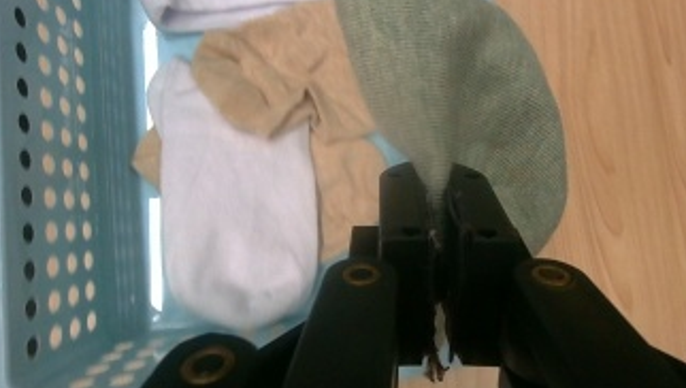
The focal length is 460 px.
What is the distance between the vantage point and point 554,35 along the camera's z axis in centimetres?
30.1

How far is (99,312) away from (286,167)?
120 mm

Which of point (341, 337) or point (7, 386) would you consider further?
point (7, 386)

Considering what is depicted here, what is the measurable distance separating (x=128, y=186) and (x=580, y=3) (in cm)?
31.3

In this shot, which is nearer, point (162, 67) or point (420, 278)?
point (420, 278)

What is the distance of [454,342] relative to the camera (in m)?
0.081

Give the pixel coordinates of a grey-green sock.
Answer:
[465, 86]

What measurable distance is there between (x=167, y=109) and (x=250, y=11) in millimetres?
74

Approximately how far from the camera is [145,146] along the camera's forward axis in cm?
26.3

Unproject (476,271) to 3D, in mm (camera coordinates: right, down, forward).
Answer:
(22, 13, 76)

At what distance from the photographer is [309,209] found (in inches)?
10.21

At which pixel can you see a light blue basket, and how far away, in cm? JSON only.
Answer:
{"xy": [50, 139], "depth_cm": 21.8}

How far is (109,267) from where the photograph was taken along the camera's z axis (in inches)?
10.23

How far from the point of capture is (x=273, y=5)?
0.271 meters

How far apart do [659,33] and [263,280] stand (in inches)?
12.57

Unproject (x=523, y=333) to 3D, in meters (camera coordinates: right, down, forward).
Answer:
(0.027, 0.021, 0.068)

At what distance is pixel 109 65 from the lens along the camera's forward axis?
10.54 inches

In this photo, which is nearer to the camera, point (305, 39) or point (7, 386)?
point (7, 386)

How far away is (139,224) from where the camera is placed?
267 millimetres
